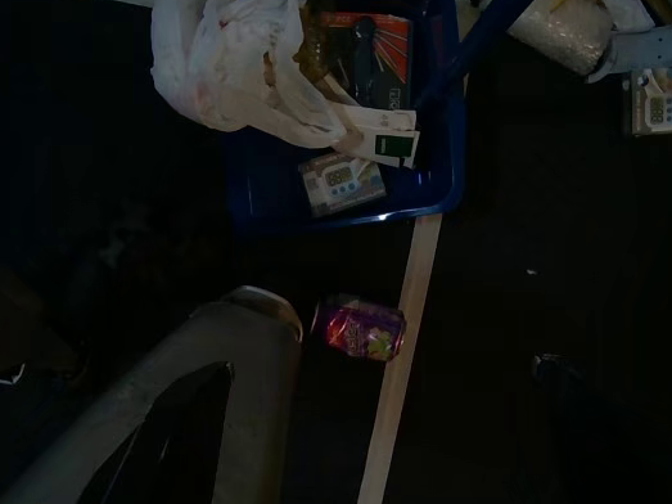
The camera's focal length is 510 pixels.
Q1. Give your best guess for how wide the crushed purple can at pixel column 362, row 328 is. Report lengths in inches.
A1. Just about 2.5 in.

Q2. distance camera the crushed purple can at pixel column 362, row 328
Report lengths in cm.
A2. Estimated at 58.0 cm.

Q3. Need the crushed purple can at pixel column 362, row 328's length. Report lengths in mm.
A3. It's about 103 mm long.

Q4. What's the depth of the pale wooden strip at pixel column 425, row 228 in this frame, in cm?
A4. Depth: 62.1 cm.

